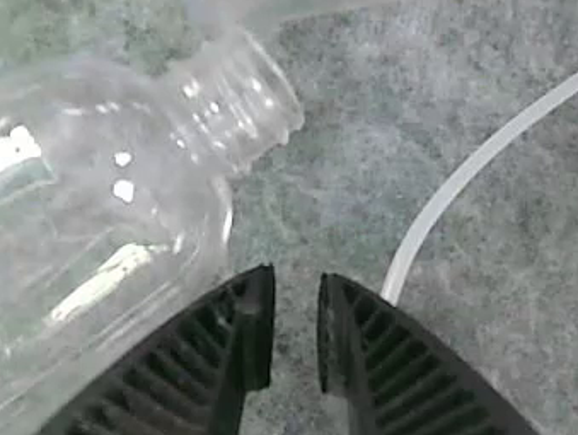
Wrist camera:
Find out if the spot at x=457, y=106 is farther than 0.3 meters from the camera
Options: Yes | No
No
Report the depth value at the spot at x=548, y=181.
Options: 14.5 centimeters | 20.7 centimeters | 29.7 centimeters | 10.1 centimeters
14.5 centimeters
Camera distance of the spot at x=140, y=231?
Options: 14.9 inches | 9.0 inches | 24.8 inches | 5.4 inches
5.4 inches
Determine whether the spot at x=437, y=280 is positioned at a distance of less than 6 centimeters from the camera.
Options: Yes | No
No
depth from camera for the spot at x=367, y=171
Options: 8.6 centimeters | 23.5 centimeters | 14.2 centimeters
14.2 centimeters
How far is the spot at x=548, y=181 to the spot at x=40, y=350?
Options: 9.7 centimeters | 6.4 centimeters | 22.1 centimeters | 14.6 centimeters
9.7 centimeters
